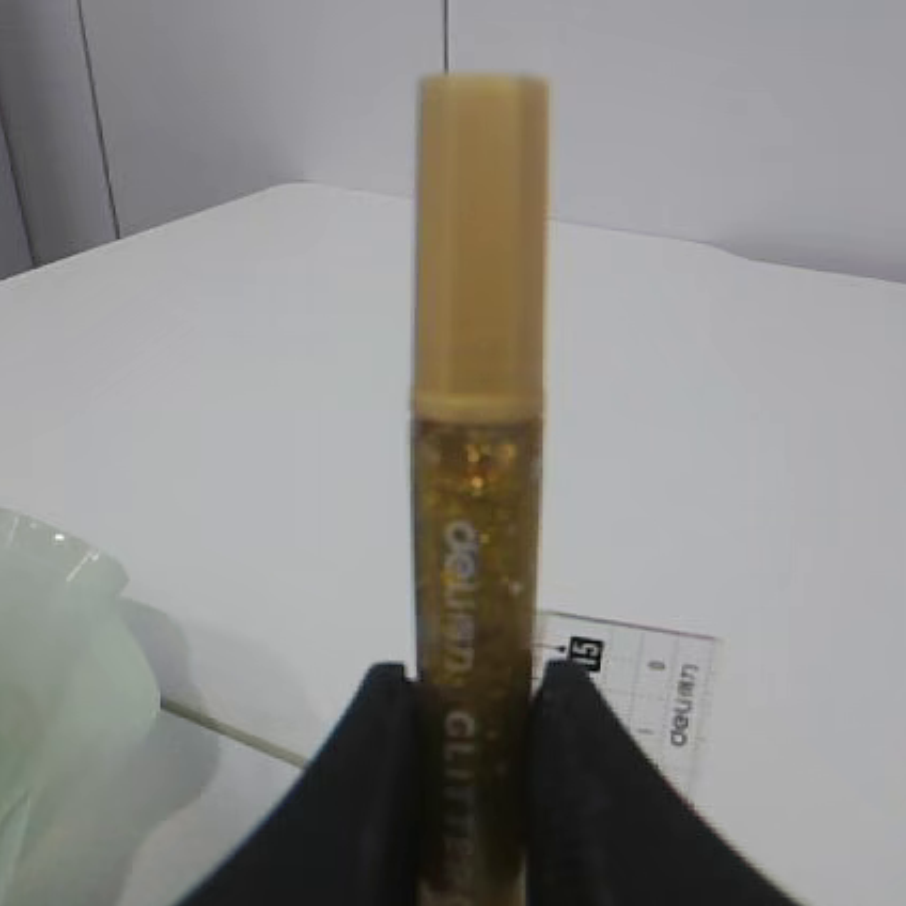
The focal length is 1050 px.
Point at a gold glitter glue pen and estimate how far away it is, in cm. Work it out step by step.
Pixel: (479, 428)
Edges: (413, 549), (537, 551)
Apparent size = √((537 − 413)² + (551 − 549)²) = 124 px
True size ≈ 1.3 cm
Distance = focal length × true size / apparent size = 1050 × 1.3 / 124 = 11.0 cm
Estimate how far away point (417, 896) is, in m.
0.108
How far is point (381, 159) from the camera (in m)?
0.917
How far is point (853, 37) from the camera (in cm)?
70.3
